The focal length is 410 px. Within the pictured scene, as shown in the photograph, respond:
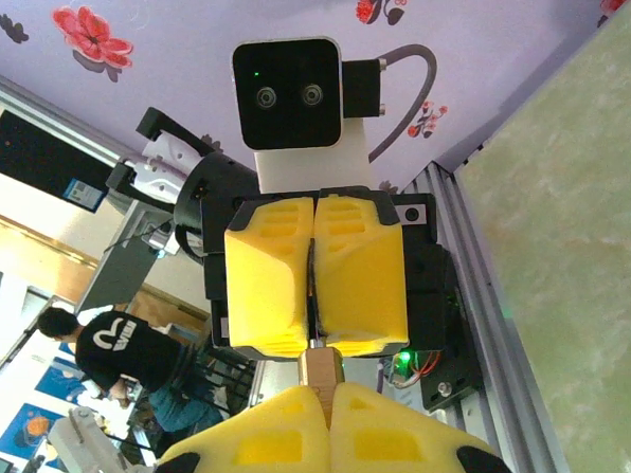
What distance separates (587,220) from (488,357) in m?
0.150

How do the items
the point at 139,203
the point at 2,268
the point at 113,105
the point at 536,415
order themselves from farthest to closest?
1. the point at 2,268
2. the point at 139,203
3. the point at 113,105
4. the point at 536,415

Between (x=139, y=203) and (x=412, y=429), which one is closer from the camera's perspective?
(x=412, y=429)

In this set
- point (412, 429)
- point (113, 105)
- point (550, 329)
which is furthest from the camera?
point (113, 105)

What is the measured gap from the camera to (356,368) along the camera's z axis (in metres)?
0.593

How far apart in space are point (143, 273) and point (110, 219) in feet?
7.956

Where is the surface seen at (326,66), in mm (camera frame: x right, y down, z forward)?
(4, -64, 156)

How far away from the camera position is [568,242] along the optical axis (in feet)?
1.199

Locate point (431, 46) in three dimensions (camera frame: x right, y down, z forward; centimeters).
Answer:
(16.5, -27.1, 58.4)

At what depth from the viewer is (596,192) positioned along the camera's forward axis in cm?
36.5

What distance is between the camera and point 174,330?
3.382 m

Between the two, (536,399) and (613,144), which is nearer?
(536,399)

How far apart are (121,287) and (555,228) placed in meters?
0.929

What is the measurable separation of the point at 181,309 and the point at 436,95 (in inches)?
132.66

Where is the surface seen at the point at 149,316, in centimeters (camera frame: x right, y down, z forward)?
(-138.0, 67.1, 342.8)

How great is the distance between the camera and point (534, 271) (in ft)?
1.258

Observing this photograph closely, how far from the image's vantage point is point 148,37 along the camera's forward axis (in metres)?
0.614

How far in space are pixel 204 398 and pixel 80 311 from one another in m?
2.160

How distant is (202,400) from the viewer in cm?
281.4

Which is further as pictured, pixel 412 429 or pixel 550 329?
pixel 550 329

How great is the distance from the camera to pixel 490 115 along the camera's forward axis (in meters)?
0.635

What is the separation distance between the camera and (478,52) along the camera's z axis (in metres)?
0.583

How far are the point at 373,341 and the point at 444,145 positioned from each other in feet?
2.049
